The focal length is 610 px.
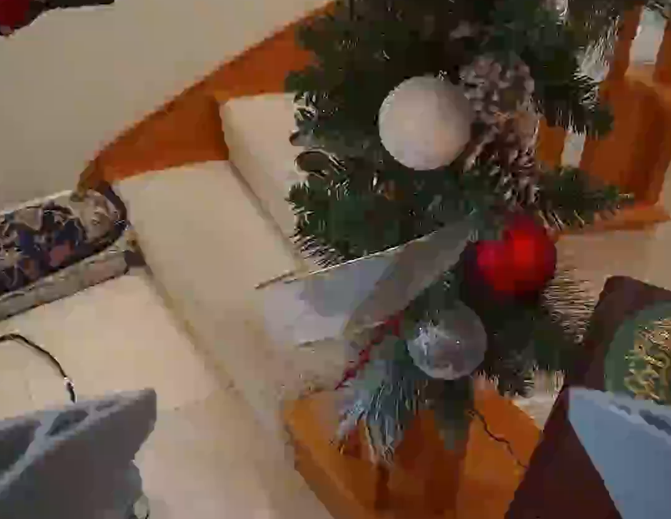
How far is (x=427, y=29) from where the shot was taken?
1.323 ft

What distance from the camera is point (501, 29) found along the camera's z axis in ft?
1.142

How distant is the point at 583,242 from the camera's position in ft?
3.316

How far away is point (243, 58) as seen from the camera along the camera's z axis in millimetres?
1864

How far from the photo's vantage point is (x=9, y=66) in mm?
1515

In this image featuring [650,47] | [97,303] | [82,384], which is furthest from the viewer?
[97,303]

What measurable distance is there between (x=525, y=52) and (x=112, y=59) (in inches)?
61.82

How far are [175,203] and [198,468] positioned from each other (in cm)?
80.0

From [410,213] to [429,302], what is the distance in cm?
8.6

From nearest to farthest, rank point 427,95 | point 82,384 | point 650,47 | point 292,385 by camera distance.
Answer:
1. point 427,95
2. point 650,47
3. point 292,385
4. point 82,384

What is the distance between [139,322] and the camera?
5.090 feet

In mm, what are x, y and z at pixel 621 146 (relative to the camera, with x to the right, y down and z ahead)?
(477, -187, 969)

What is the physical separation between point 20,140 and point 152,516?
1102 millimetres

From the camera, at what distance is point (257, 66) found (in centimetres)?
187.1

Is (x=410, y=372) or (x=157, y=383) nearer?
(x=410, y=372)

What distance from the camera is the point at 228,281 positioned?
4.718 feet

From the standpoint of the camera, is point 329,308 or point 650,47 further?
point 650,47

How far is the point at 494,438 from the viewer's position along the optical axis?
3.420ft

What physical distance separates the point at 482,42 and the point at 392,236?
0.619ft

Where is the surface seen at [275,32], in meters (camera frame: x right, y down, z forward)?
(-0.192, -0.715, 1.873)

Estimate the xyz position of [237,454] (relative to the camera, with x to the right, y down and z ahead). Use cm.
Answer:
(-19.8, 39.2, 122.0)

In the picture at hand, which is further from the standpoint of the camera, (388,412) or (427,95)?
(388,412)

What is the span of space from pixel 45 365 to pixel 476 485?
1.019 meters
